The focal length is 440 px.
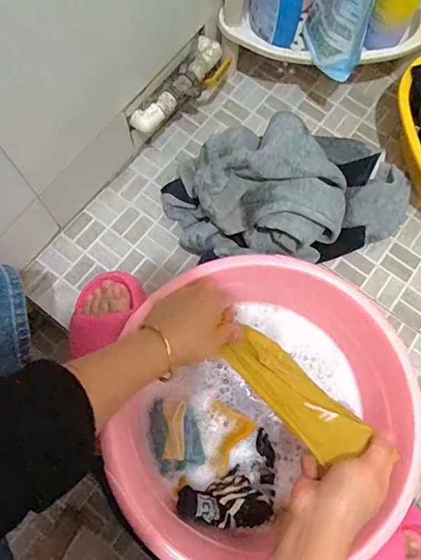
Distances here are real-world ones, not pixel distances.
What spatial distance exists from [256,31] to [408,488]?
0.608m

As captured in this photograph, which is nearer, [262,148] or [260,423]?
[262,148]

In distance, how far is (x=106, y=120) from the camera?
22.69 inches

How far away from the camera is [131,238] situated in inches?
25.81

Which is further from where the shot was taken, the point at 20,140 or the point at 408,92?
the point at 408,92

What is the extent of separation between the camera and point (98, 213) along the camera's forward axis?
0.664 m

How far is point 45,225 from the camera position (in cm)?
61.6

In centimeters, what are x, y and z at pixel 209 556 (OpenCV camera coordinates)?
(-0.1, 28.6, 45.8)

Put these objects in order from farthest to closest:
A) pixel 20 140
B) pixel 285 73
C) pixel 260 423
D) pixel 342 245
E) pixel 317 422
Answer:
pixel 285 73, pixel 342 245, pixel 260 423, pixel 20 140, pixel 317 422

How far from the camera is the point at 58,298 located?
62.8cm

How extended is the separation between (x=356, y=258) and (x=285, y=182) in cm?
19.9

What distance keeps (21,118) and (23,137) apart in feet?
0.081

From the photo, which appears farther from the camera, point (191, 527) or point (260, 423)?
point (260, 423)

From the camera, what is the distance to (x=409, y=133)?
601 millimetres

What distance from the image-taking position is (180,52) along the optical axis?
0.609 metres

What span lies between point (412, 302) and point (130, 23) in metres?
0.519

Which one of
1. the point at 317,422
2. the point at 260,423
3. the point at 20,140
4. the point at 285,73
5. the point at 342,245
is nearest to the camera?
the point at 317,422

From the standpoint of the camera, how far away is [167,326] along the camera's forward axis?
44.2 cm

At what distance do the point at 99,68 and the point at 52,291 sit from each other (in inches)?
12.01

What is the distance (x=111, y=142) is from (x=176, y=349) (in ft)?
1.112

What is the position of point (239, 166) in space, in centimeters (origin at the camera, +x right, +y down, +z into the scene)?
(3.3, -12.9, 49.9)

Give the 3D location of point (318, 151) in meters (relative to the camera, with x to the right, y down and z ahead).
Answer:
(0.129, -0.154, 0.525)

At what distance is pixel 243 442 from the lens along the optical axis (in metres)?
0.550
